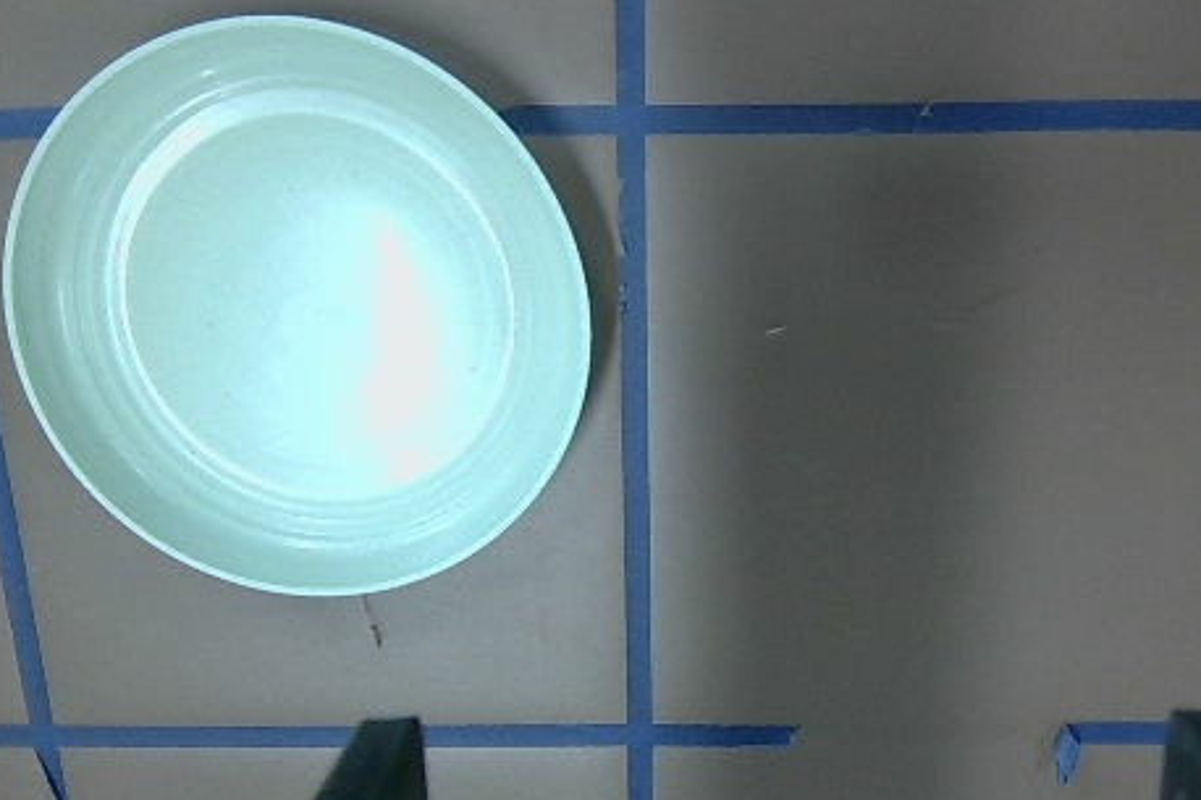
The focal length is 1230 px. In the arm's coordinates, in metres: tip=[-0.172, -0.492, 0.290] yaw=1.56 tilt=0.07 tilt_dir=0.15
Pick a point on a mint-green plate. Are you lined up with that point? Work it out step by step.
Mint-green plate: pixel (300, 305)
Going straight down, the gripper lands at: (742, 333)
Offset right in the picture: about -0.155 m
Offset up in the picture: about 0.013 m
Picture right, in the arm's axes = (cos(yaw), sin(yaw)) = (cos(1.56), sin(1.56)) = (0.011, 1.000)
Picture up, in the arm's axes = (-sin(yaw), cos(yaw)) = (-1.000, 0.011)
Move = offset right * picture right + offset up * picture up = -0.155 * (0.011, 1.000) + 0.013 * (-1.000, 0.011) = (-0.015, -0.155) m
New position = tip + move = (-0.172, -0.492) + (-0.015, -0.155) = (-0.187, -0.647) m
Length of the move = sqrt((-0.015)^2 + (-0.155)^2) = 0.156 m
Lined up (within 0.02 m)? 0.156 >= 0.02, so no
